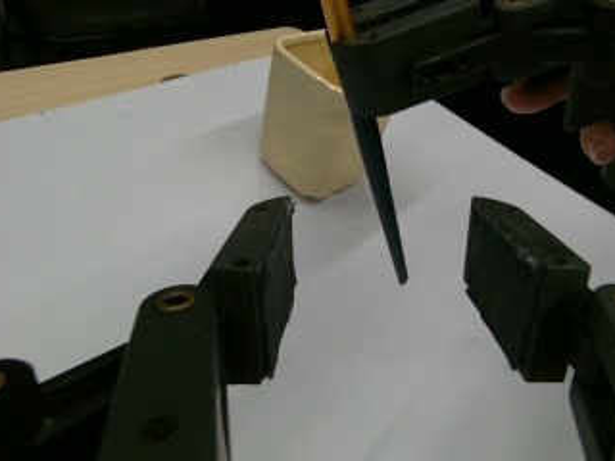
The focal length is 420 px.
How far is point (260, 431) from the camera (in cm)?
22.7
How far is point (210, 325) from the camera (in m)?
0.07
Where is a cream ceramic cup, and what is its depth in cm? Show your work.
Pixel: (308, 148)
Edge pixels: (280, 39), (322, 197)
Apparent span = √((322 - 280)² + (197 - 39)²) = 163 px
Physical span ≈ 12.5 cm
Depth = focal length · physical span / apparent span = 420 · 12.5 / 163 = 32.2 cm
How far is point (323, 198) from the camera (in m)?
0.36
